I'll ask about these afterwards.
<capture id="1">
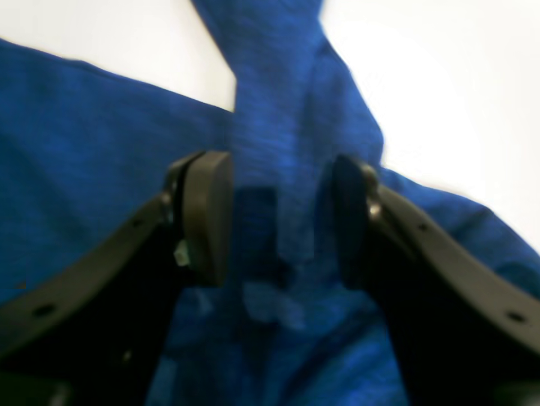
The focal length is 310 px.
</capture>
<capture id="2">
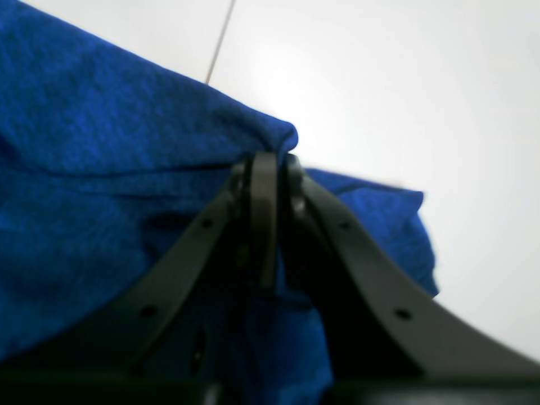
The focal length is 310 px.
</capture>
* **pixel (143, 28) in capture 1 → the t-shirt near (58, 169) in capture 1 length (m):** 0.078
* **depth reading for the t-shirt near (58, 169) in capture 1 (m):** 0.149
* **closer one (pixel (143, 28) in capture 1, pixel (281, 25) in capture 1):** pixel (281, 25) in capture 1
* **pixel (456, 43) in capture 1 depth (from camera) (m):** 0.135
